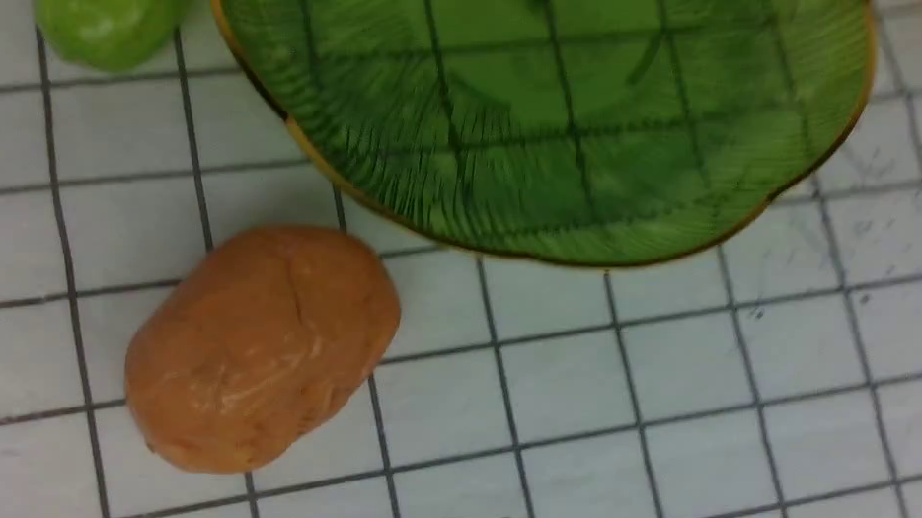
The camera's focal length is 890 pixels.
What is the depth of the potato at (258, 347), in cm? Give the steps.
Real size: about 8.8 cm
Edges: (157, 452), (360, 243)
Size in pixels = sqrt((360 - 157)^2 + (452 - 243)^2) = 291 px
Distance from the camera = focal length * real size / size in pixels = 890 * 8.8 / 291 = 26.9 cm
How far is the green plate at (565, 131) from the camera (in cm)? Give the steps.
Real size: about 20.1 cm
Edges: (294, 133), (846, 133)
Size in pixels = 846 - 294 = 552 px
Distance from the camera = focal length * real size / size in pixels = 890 * 20.1 / 552 = 32.4 cm
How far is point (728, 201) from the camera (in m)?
0.33
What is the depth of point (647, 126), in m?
0.35
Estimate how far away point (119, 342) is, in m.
0.31
